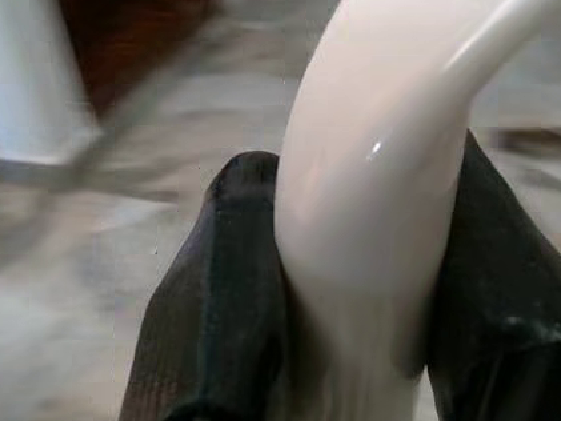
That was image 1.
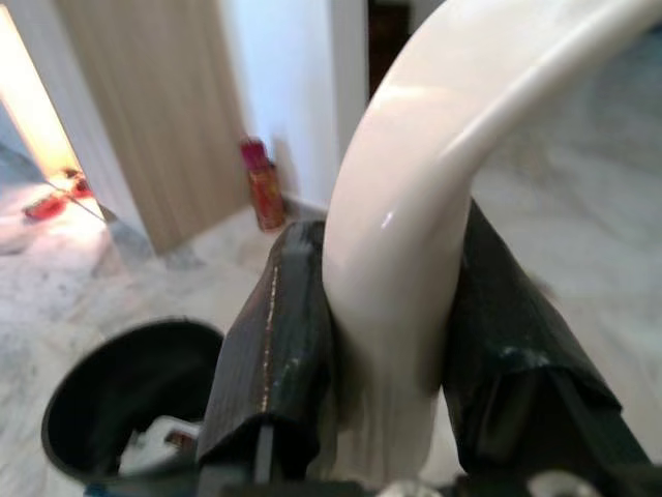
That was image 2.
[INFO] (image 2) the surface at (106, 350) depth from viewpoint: 74.5 cm
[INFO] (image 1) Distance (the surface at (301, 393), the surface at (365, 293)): 2.0 cm
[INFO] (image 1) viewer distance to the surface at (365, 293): 6.1 cm
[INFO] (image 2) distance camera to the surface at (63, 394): 66.8 cm
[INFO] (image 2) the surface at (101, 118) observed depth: 105.5 cm
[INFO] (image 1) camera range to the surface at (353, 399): 7.4 cm
